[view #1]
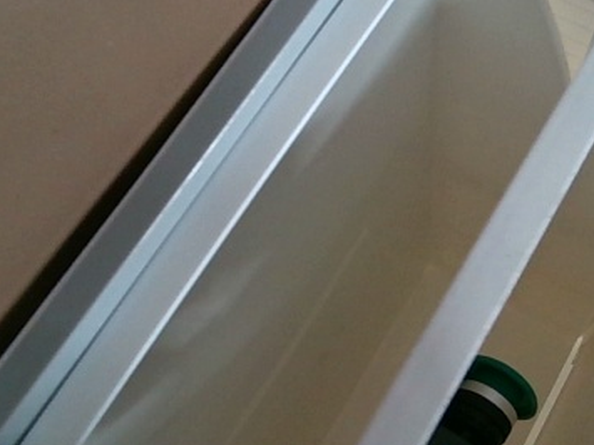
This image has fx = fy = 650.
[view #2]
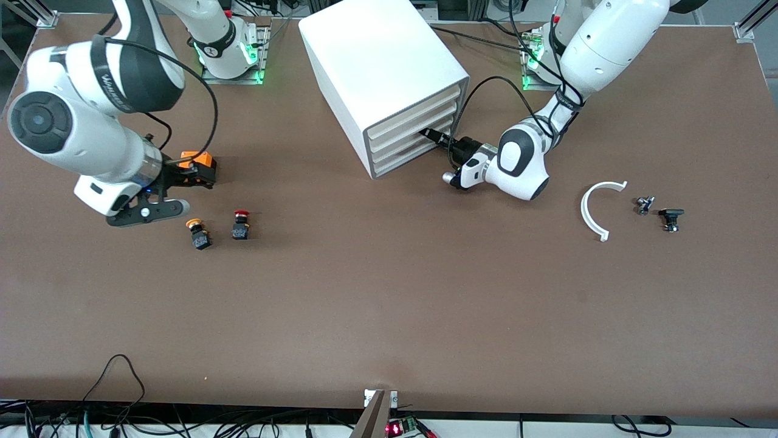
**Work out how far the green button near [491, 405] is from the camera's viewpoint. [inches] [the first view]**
10 inches

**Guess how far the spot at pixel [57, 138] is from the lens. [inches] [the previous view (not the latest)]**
5 inches

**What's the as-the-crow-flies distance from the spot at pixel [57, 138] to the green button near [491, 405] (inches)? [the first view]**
7 inches

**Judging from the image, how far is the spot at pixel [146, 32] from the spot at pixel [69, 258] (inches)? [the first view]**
2 inches

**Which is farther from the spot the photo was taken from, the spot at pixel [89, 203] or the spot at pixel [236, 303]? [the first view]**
the spot at pixel [236, 303]

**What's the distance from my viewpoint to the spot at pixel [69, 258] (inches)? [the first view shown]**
6 inches

